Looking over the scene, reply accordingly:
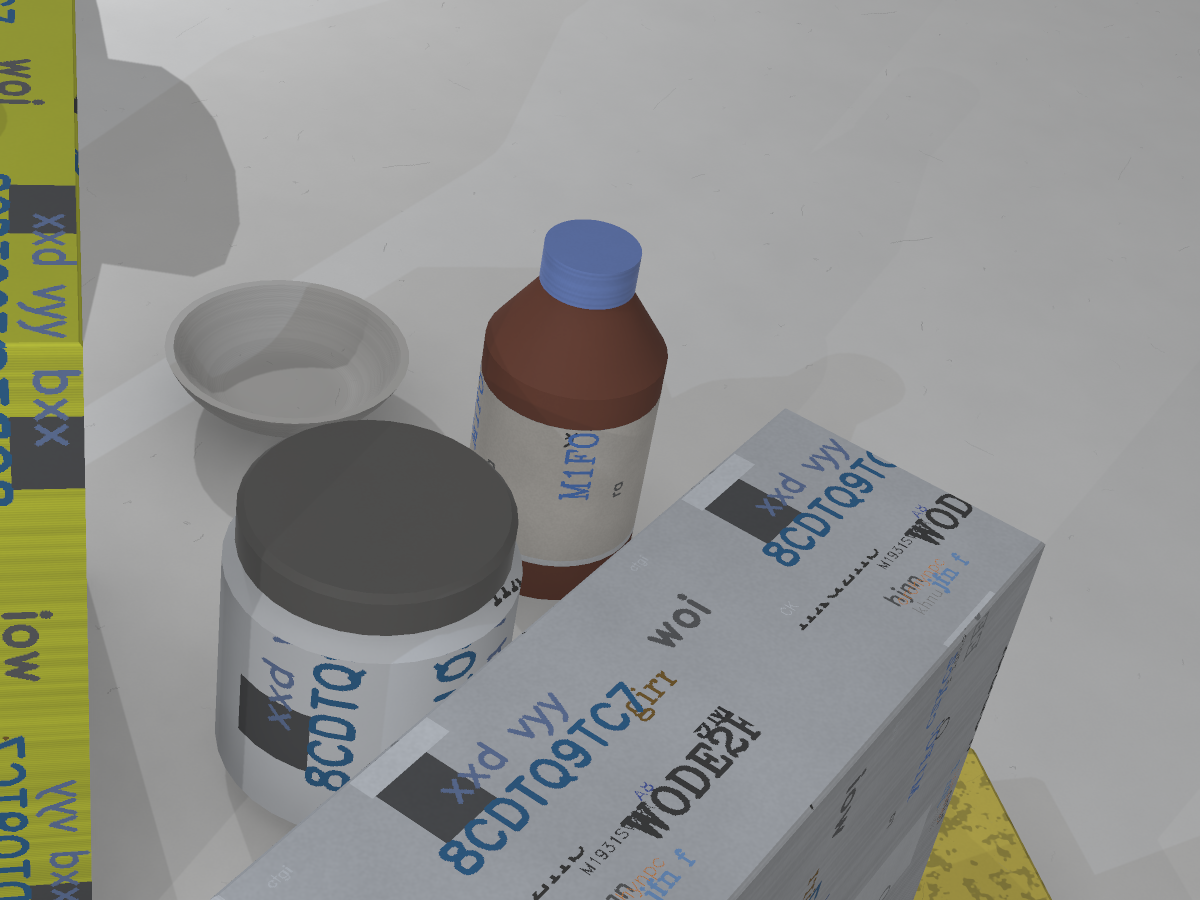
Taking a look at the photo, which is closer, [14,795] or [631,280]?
[14,795]

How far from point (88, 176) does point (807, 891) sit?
0.570 metres

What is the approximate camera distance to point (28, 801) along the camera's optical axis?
0.485 meters

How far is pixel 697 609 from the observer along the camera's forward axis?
0.353m

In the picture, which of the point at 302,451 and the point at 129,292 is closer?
the point at 302,451

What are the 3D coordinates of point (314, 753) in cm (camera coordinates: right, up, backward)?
(-7.8, -8.3, -55.3)

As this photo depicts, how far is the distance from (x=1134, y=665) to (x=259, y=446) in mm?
309

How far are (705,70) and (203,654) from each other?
0.461 m

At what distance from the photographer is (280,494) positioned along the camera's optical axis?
0.547 metres

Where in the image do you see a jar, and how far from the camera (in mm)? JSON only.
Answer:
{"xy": [355, 601], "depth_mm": 521}

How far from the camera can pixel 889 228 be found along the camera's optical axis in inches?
34.88

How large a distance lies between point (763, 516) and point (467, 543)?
0.590 feet

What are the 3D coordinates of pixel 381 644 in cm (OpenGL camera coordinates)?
(-5.7, -5.1, -53.1)

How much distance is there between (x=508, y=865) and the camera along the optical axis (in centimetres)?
30.2

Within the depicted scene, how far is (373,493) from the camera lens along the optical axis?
21.75 inches

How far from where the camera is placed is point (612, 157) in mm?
899

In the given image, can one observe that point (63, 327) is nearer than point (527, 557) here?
Yes

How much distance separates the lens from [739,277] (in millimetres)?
838
